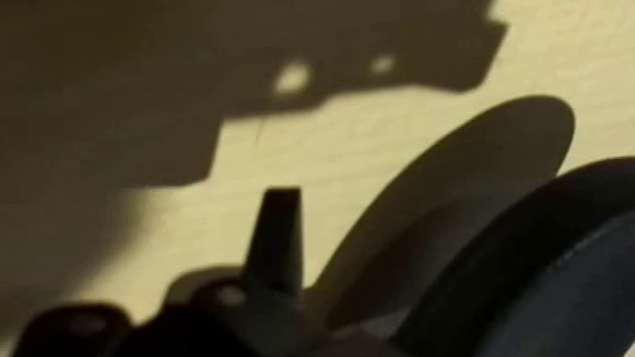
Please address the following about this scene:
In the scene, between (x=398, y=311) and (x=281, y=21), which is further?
(x=398, y=311)

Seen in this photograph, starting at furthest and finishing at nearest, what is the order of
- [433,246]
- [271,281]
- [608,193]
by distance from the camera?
1. [433,246]
2. [608,193]
3. [271,281]

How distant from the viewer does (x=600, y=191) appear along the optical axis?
20.0 cm

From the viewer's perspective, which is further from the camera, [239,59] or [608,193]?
[608,193]

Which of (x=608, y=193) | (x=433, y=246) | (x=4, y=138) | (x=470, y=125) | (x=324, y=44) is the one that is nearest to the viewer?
(x=4, y=138)

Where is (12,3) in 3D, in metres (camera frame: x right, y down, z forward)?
(-0.049, -0.029, 0.132)

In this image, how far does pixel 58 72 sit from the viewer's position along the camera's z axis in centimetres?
14.6

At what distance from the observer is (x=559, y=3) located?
0.203 metres

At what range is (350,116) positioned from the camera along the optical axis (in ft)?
0.642

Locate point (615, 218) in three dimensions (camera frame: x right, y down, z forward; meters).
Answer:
(0.074, 0.010, 0.197)

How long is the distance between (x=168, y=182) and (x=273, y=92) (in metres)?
0.031

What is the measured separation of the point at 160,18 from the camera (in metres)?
0.147

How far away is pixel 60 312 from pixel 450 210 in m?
0.163

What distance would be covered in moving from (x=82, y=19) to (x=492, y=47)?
4.17 inches

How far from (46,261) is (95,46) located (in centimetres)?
5.9

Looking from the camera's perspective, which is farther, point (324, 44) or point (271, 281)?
point (324, 44)

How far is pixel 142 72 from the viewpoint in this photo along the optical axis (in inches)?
6.10

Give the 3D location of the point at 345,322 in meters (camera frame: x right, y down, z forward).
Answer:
(0.010, 0.047, 0.267)

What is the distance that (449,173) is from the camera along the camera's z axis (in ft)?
0.778

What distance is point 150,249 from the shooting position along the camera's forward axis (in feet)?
0.644

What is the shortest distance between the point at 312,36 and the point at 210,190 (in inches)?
1.81

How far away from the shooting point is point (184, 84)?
16.2 cm

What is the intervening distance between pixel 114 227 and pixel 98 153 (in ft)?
0.083
